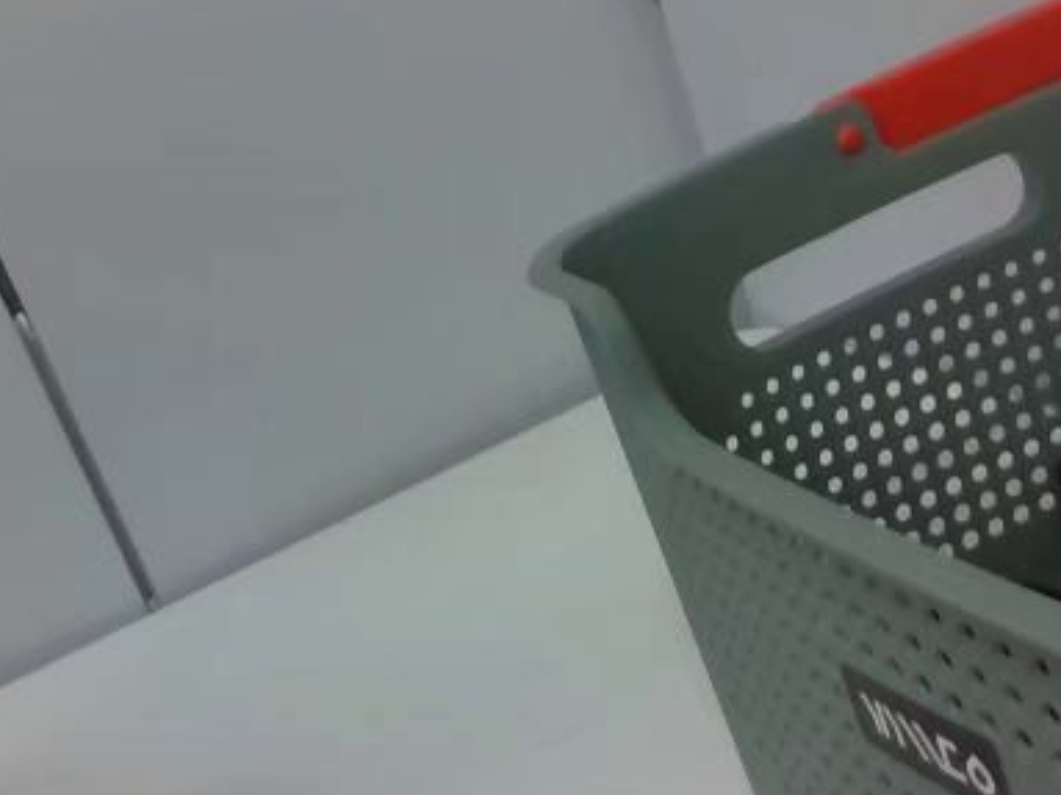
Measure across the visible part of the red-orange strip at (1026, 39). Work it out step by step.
Actual span ≈ 2.4 cm
Opposite edges: (1017, 14), (1043, 84)
Span in pixels = √((1043 - 1017)² + (84 - 14)²) = 75 px
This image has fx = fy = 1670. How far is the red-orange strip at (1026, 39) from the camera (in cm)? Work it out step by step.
Depth = focal length × actual span / span in pixels = 1670 × 2.4 / 75 = 53.4 cm
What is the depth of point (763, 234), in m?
0.527
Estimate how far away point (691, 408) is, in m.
0.532
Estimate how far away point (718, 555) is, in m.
0.440
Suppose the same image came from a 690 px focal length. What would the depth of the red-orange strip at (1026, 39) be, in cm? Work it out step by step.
Depth = focal length × actual span / span in pixels = 690 × 2.4 / 75 = 22.1 cm
